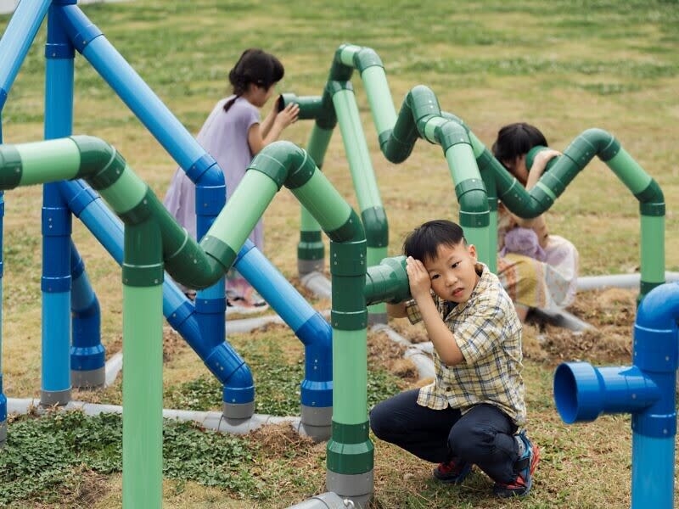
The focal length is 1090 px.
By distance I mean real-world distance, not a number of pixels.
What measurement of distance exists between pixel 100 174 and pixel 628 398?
4.34 ft

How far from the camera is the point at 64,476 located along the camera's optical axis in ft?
12.3

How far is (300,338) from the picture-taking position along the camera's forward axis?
4.11 metres

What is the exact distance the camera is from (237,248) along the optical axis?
2.92 meters

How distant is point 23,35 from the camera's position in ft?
12.4

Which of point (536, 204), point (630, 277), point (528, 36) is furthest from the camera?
point (528, 36)

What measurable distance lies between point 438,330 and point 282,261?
389cm

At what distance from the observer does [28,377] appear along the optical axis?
16.3 ft

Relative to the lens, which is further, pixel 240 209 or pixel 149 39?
pixel 149 39

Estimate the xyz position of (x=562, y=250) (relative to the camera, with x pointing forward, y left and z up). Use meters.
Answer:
(5.88, -1.20, 0.02)

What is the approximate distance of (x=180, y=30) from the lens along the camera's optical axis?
54.7 feet

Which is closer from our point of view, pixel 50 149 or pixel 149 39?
pixel 50 149

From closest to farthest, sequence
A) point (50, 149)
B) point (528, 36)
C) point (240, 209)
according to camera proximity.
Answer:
1. point (50, 149)
2. point (240, 209)
3. point (528, 36)

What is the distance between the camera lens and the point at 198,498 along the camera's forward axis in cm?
361

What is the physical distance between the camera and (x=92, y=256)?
289 inches

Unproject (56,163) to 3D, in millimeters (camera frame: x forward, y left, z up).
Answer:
(2344, 607, 196)

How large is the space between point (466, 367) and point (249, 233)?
0.90m

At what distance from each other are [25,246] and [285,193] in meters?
2.55

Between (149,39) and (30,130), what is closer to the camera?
(30,130)

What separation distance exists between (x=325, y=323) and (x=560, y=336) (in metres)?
1.77

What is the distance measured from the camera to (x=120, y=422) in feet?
13.7

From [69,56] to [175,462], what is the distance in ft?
5.10

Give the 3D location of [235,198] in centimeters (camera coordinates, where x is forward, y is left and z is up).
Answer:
(299, 28, 15)
